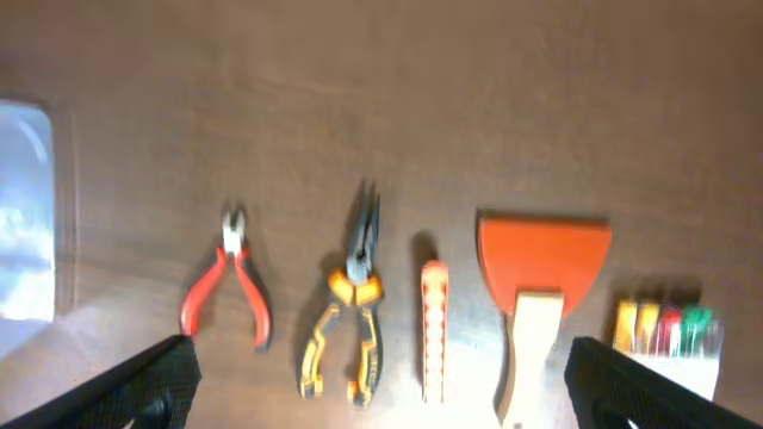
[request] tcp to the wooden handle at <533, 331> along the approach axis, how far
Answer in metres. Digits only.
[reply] 0.152
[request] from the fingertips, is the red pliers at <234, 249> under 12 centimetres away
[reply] No.
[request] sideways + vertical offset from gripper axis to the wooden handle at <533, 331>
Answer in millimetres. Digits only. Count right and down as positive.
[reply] [+114, +127]
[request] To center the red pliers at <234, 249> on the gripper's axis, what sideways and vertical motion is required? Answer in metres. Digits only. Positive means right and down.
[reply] [-0.104, +0.068]
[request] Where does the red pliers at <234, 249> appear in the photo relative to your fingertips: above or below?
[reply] Above.
